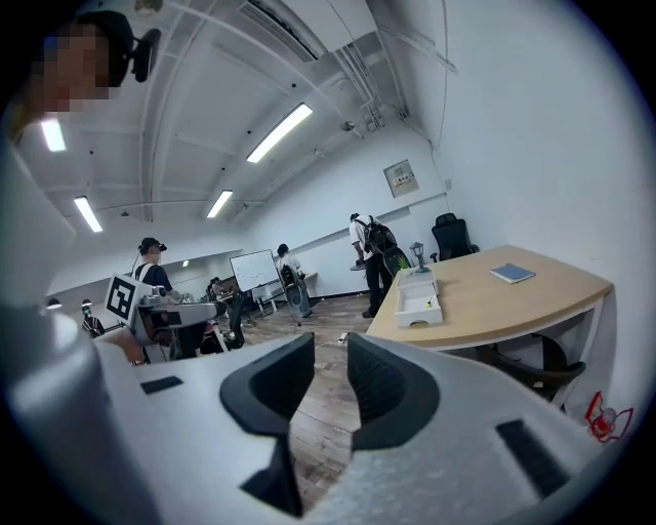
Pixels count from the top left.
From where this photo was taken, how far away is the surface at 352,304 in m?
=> about 2.97 meters
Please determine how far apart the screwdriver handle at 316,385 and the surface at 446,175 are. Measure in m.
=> can't see any screwdriver handle
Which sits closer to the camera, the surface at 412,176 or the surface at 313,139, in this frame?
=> the surface at 412,176
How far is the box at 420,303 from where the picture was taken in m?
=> about 0.64 meters
